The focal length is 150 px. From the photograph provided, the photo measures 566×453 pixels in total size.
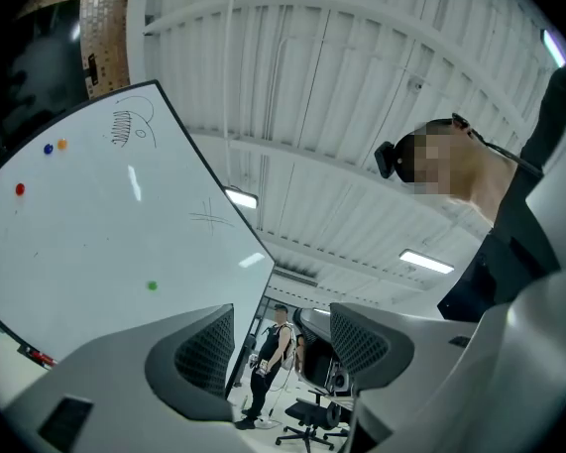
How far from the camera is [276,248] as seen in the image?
3.04 metres

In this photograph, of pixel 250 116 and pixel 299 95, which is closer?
pixel 299 95

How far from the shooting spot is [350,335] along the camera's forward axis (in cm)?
6.7

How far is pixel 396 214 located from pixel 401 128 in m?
1.09

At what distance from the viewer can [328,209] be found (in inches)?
80.90

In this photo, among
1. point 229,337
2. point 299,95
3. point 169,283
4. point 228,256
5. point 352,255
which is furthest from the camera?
point 352,255

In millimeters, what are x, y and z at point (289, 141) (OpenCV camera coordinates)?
(74, -949, 1536)

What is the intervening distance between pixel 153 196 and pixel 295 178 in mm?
1663

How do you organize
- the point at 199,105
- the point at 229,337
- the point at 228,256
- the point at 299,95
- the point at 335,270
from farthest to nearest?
the point at 335,270
the point at 199,105
the point at 299,95
the point at 228,256
the point at 229,337

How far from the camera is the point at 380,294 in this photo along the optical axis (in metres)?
3.26

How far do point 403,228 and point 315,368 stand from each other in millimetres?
2388

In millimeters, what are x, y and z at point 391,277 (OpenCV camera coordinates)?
(2229, 1038, 2585)

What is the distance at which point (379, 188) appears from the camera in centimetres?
143.5

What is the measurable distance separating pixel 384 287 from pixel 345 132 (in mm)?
3402

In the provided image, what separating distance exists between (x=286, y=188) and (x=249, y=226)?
4.380ft

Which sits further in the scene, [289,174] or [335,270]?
[335,270]

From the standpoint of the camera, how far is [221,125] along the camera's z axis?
157.4cm

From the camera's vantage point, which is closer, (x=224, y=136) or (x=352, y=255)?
(x=224, y=136)

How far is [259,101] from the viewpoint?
129.1cm

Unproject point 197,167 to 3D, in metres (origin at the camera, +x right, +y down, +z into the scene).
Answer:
(-0.356, -0.250, 0.558)

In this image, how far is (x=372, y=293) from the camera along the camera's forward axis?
3333mm

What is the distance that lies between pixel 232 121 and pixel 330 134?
1124mm

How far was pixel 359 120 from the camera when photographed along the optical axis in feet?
3.84
